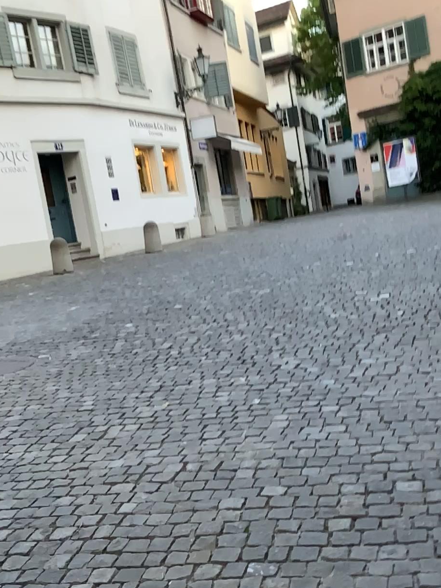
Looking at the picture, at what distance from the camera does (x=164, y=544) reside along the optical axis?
9.99 ft

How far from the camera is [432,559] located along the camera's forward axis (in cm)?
257

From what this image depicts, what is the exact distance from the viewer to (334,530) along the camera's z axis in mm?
2914

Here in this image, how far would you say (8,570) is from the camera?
303 centimetres

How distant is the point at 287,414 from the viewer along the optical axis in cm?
441

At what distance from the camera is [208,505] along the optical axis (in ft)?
11.0

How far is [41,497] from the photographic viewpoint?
377 cm

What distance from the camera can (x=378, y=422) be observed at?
402 centimetres

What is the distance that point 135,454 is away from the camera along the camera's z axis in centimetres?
420
